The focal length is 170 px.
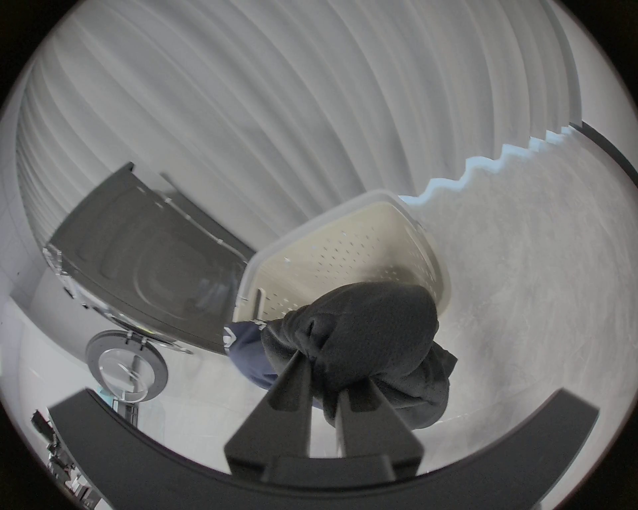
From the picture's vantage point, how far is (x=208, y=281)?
1.725 feet

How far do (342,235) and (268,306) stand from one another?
0.251 meters

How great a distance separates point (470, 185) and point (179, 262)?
114.2 centimetres

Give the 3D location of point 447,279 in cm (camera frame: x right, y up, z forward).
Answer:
(13.9, -2.7, 16.2)

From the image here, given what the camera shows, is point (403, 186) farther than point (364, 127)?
Yes

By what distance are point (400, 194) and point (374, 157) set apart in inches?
8.63

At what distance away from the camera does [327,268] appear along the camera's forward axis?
1.536 feet

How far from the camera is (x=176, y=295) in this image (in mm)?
411

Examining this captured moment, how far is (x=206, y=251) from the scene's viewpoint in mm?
560

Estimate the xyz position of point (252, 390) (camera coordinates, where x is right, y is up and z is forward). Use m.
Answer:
(-0.286, -0.583, 0.590)

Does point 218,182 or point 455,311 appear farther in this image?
point 218,182

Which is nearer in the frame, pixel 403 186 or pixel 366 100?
pixel 366 100

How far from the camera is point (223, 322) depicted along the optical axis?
516 millimetres

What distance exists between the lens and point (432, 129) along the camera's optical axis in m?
0.475

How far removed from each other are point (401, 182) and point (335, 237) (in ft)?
1.549

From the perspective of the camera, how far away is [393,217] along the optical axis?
0.303 meters

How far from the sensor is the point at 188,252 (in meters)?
0.495
